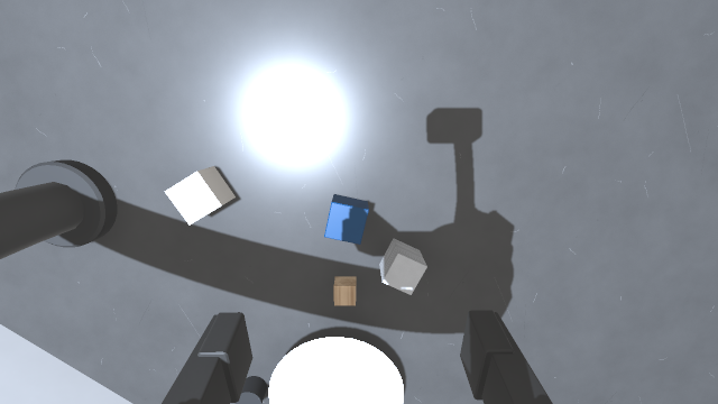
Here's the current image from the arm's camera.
Distance between the cube at (347, 219) and the block at (402, 266) please
I need it in cm.
7.1 cm

Distance between the plate at (336, 375) and the cap at (252, 391) please
I need it in cm.
9.7 cm

Distance between the point at (553, 259) and the point at (585, 54) please
I need it in cm.
21.4 cm

Distance between the point at (686, 285) and the point at (546, 121) please
I need it in cm.
25.9 cm

Distance between the point at (27, 338) and the point at (638, 255) please
I need it in cm.
71.2 cm

how far away is the point at (27, 338) from the camera in this shot
I need it in cm.
38.9 cm

depth check: the cap at (252, 391) beyond the block at (402, 266)? Return a boolean.
true

